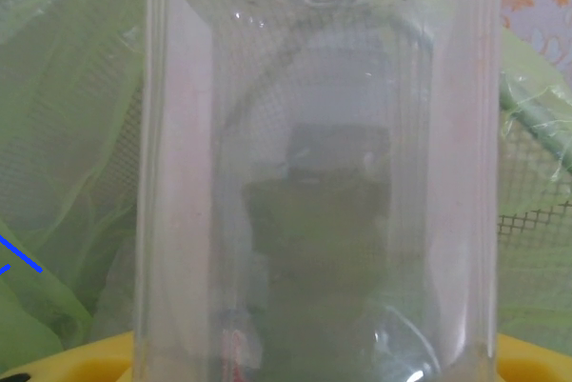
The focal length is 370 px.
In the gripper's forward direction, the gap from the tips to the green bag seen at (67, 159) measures 57 millimetres.
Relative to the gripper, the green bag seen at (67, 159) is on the left.
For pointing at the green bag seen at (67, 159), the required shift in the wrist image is up.
